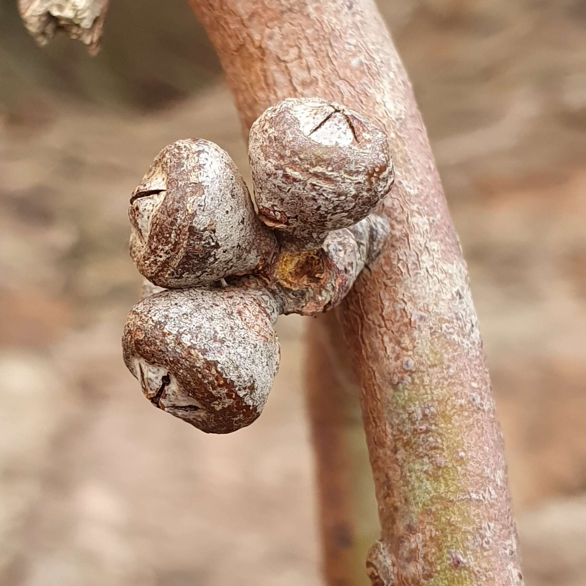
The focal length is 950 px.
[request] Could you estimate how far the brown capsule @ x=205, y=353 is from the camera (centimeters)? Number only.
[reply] 5.2
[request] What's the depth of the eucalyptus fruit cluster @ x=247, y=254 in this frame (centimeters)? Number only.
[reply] 5.6
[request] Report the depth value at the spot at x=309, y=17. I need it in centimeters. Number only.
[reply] 6.8
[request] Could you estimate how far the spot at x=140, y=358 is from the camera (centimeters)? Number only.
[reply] 5.4
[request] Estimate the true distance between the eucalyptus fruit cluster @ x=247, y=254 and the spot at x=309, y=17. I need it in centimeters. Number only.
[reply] 2.1
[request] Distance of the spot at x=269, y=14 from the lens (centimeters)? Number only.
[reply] 6.9
